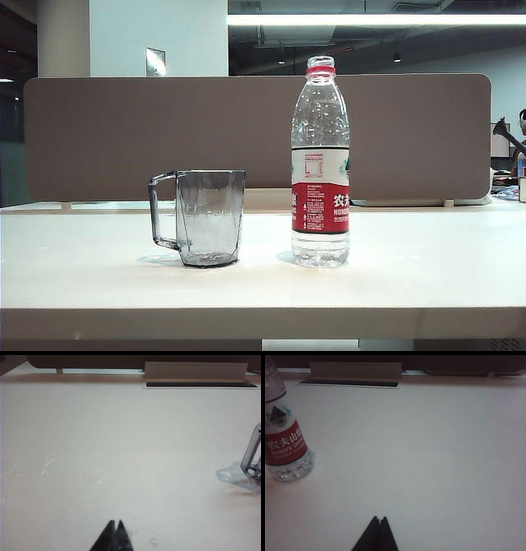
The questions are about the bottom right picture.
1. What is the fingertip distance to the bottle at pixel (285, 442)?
It measures 22.2 cm.
